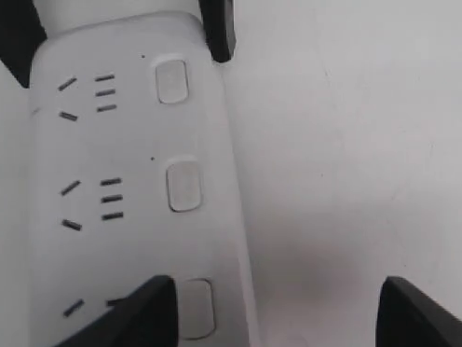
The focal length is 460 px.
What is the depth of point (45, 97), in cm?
17.2
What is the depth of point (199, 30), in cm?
17.7
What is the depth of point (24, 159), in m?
0.194
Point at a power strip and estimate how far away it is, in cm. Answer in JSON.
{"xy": [136, 202], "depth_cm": 15.8}
